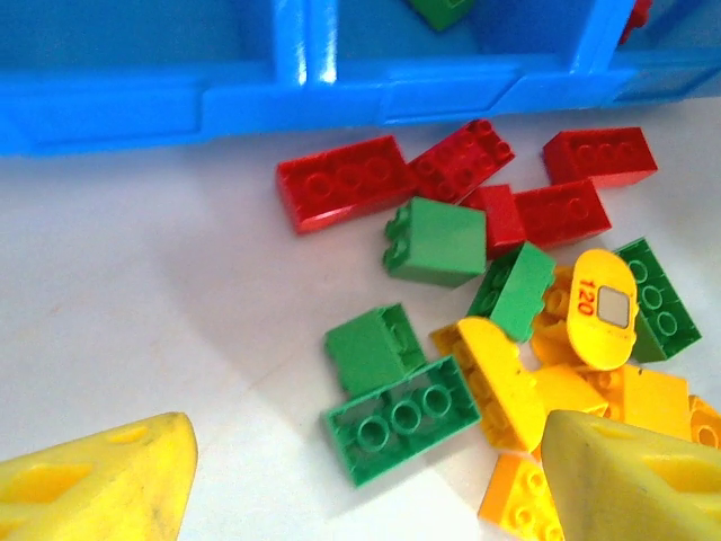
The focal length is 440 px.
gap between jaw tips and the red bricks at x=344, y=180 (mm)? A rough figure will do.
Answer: ~147 mm
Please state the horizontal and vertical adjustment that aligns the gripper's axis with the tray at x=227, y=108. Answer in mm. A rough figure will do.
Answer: left 59 mm / up 53 mm
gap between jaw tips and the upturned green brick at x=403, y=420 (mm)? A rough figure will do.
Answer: ~106 mm
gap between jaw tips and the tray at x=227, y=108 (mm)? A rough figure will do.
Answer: ~149 mm
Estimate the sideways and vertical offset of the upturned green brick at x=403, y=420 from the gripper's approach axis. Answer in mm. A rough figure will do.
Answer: right 17 mm / down 72 mm
